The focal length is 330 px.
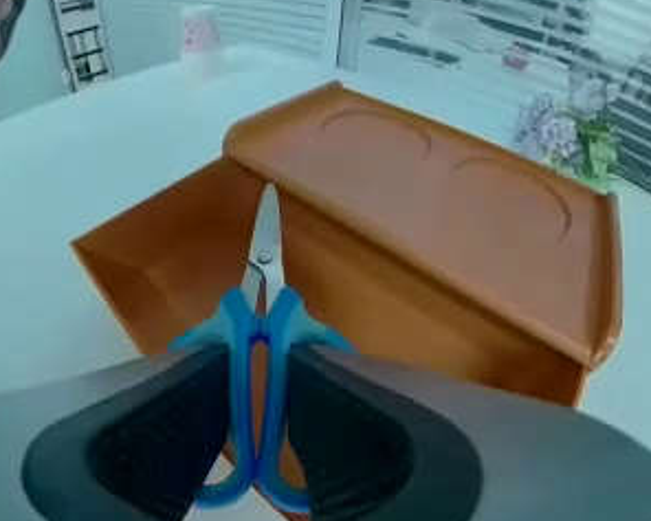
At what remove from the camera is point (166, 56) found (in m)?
0.768

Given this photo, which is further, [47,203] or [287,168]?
[47,203]

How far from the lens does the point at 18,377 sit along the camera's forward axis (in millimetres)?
152

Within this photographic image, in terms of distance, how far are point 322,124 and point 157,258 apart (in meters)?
0.153

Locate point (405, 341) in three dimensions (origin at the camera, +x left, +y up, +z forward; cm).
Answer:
(-4.9, -5.0, 20.9)

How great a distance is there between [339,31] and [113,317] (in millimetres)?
533

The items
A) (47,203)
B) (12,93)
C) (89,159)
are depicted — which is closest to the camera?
(47,203)

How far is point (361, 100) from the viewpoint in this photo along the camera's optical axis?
259 mm

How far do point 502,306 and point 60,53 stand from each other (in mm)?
2208

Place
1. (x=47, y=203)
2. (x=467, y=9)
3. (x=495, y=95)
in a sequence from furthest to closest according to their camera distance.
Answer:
1. (x=495, y=95)
2. (x=467, y=9)
3. (x=47, y=203)

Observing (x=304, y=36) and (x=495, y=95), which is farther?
(x=304, y=36)

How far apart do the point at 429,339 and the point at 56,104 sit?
0.549 m

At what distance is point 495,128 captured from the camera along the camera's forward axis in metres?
0.426

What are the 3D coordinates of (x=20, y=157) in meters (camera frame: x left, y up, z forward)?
(0.347, 0.101, 0.271)

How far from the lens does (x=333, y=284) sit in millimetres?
225

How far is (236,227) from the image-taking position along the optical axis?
23.6 centimetres

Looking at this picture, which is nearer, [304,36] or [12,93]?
[304,36]

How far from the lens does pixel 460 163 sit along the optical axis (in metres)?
0.218

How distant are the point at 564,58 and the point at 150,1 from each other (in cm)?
98.3

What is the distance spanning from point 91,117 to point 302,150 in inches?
13.20

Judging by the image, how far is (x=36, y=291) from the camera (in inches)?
7.40

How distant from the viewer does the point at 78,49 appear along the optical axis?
4.338ft

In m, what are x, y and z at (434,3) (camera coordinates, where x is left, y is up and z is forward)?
(-0.174, 0.358, 0.384)
